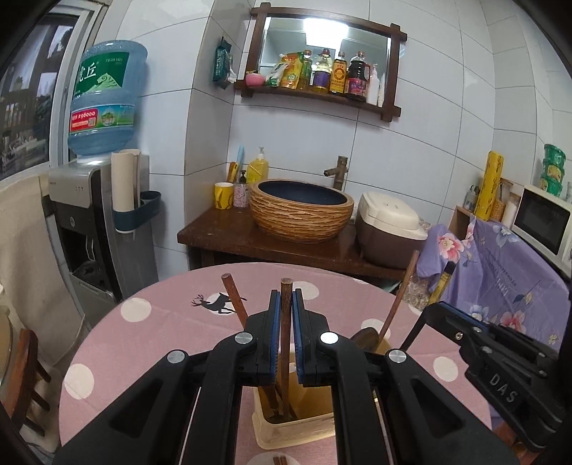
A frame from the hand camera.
the pink dotted round table at (161, 322) distance from lens (centimeters) ... 34.1
estimated 3D distance, the rice cooker at (390, 229) to the wooden spoon at (397, 297) (centimeters) ... 42.3
depth at the brown wooden chopstick at (285, 286) (centimeters) ... 11.5
